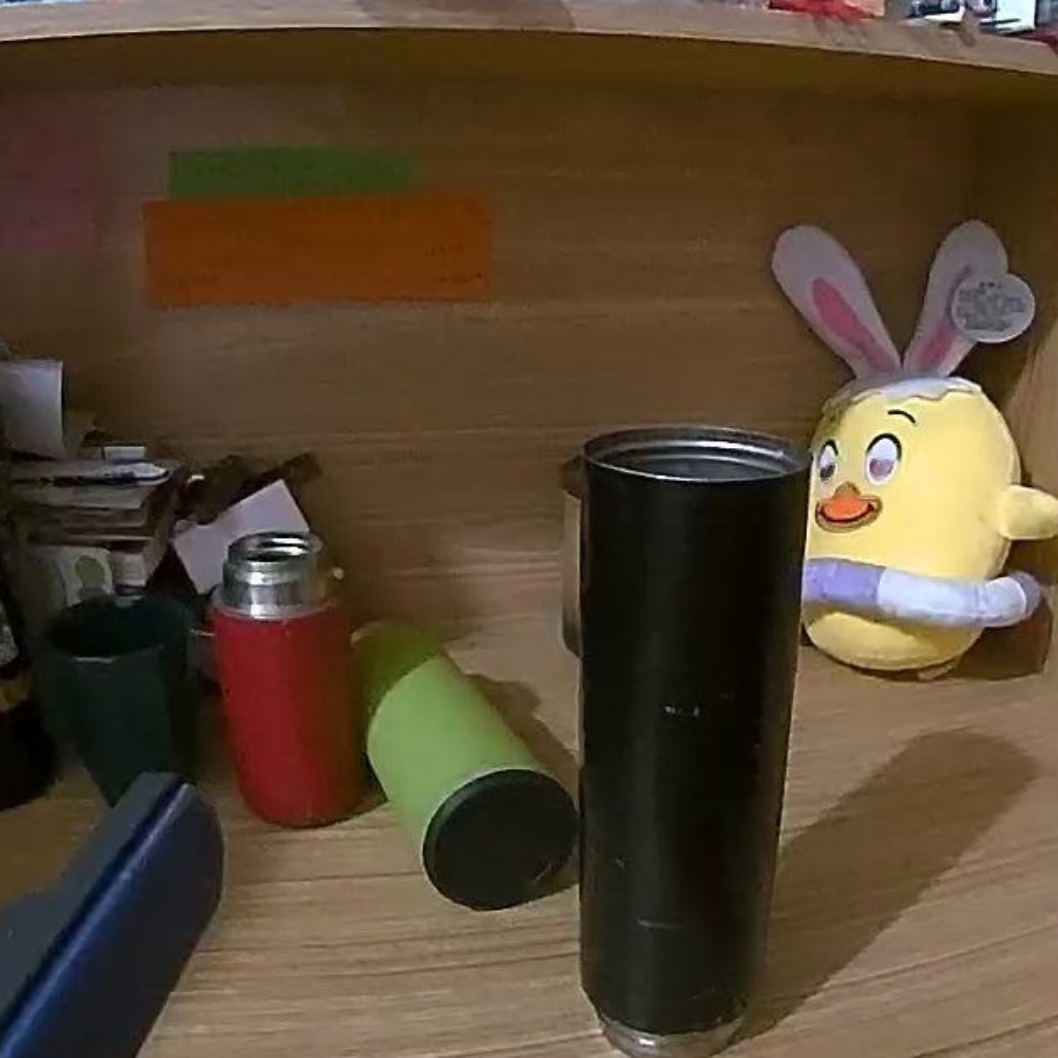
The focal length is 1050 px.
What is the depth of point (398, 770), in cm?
41.8
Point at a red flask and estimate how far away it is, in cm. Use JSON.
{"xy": [282, 634], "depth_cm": 41.3}
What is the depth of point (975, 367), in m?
0.675
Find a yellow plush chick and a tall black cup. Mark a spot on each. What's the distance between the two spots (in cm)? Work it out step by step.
Yellow plush chick: pixel (914, 496), depth ≈ 57.4 cm
Tall black cup: pixel (688, 518), depth ≈ 26.1 cm
Offset across the image ≈ 13.8 cm
Depth offset = 57.4 - 26.1 = 31.3 cm
Straight-line distance = √(offset across the image² + depth offset²) = √(13.8² + 31.3²) = 34.2 cm
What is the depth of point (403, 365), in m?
0.612
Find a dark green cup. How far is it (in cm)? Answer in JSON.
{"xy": [123, 695], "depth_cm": 40.9}
